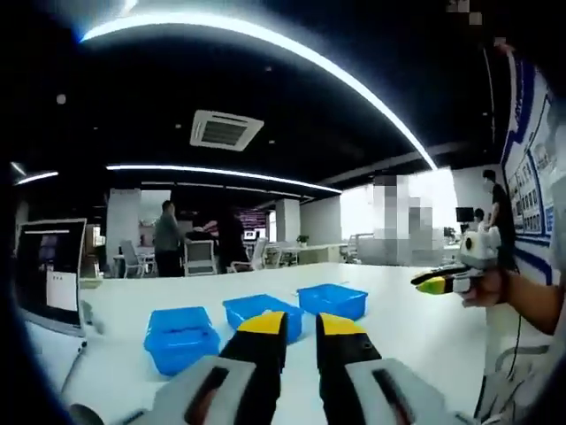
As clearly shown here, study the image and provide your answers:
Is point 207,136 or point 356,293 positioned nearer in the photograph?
point 356,293

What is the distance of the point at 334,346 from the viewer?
71mm

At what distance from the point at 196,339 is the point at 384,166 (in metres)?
4.499

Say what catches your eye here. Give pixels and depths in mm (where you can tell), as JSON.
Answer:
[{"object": "white table", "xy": [416, 336], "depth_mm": 256}, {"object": "monitor", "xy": [49, 274]}]

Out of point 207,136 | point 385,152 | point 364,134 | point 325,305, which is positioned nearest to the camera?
point 325,305

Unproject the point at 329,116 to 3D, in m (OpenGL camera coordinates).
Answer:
(0.481, 1.621, -2.272)

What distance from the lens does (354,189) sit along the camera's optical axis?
5142 mm

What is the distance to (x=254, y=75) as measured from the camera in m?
1.411

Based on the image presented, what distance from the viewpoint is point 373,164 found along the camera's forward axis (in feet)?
13.043

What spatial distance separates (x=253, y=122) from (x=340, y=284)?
2.238m

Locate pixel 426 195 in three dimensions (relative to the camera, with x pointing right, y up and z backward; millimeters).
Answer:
(3265, 874, -3760)

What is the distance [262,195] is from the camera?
17.233 feet

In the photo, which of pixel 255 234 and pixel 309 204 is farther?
pixel 309 204

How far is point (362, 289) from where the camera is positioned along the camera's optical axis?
64.2 cm

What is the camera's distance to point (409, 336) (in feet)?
0.862

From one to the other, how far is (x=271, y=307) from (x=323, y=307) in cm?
13.2

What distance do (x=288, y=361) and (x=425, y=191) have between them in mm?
4959

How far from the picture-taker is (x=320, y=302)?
41.7 centimetres
